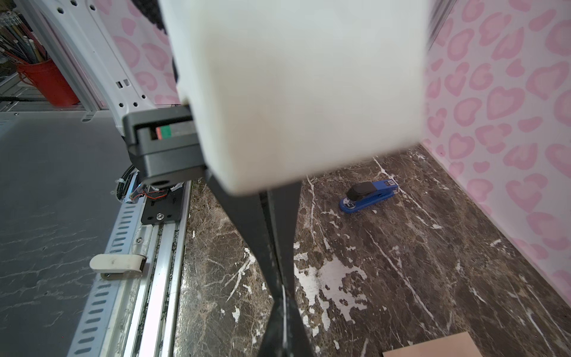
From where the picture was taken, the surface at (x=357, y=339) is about 31.1 centimeters away.
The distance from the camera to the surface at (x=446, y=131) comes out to 61.4 centimeters.
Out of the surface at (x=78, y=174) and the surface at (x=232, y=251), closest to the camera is the surface at (x=232, y=251).
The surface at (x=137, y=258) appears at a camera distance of 32.0 centimeters.
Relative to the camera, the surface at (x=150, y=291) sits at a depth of 32.6 centimeters.
